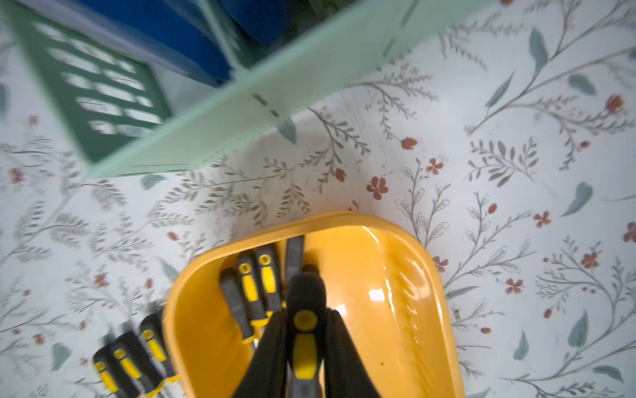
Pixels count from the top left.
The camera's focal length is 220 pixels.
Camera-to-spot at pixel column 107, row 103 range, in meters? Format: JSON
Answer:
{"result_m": 0.125}
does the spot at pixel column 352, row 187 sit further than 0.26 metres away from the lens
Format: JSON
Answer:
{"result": false}
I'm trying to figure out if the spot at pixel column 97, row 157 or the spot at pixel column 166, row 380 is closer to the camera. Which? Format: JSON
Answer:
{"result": "spot at pixel column 97, row 157"}
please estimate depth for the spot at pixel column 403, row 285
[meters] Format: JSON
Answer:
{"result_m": 0.173}
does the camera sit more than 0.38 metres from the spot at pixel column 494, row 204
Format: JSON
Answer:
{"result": false}
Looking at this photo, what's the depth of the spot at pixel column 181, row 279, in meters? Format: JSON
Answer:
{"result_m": 0.133}
